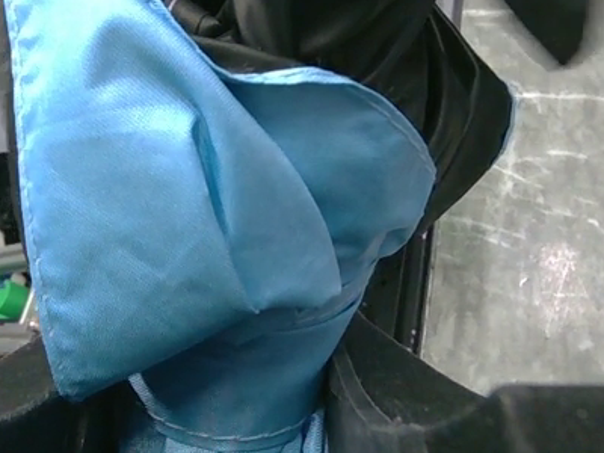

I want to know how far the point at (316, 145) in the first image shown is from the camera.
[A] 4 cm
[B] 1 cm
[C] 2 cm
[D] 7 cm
[D] 7 cm
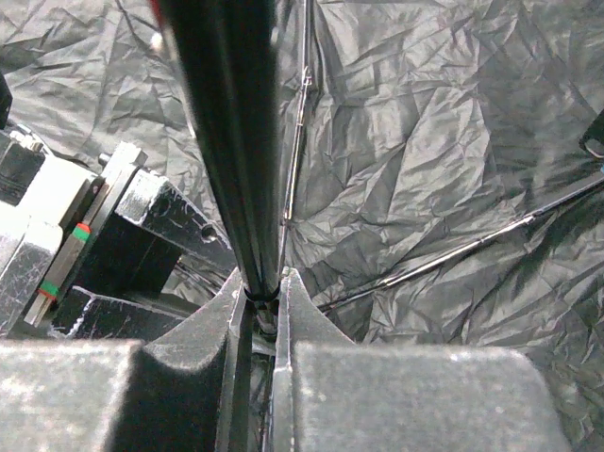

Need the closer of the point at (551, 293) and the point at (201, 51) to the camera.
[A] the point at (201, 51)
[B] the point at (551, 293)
[A] the point at (201, 51)
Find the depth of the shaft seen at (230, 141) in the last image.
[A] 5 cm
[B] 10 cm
[A] 5 cm
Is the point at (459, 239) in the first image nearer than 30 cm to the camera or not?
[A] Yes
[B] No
[B] No
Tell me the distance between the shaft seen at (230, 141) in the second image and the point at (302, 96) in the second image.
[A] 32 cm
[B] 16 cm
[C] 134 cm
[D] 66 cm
[A] 32 cm
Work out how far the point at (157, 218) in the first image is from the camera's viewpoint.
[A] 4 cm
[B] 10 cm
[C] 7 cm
[C] 7 cm
